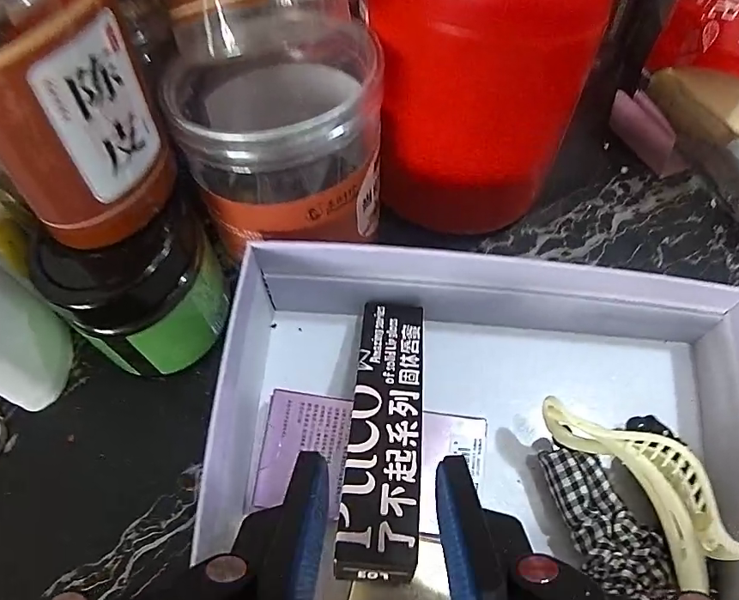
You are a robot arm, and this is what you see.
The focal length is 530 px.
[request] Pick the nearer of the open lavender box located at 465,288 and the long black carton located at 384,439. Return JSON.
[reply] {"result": "long black carton"}
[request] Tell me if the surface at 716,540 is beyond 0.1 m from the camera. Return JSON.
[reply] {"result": true}
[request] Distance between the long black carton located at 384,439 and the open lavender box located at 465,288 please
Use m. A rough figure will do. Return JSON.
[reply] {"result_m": 0.07}
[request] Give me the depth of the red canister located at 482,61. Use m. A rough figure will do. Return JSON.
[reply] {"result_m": 0.17}
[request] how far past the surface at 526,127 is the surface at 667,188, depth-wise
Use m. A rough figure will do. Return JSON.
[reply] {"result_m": 0.09}
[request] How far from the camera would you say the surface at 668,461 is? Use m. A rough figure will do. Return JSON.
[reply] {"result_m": 0.18}
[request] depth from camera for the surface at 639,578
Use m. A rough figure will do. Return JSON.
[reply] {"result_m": 0.17}
